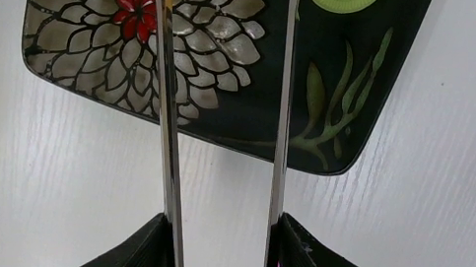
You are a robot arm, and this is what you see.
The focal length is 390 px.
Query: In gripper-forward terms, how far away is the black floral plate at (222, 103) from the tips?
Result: Approximately 8.6 centimeters.
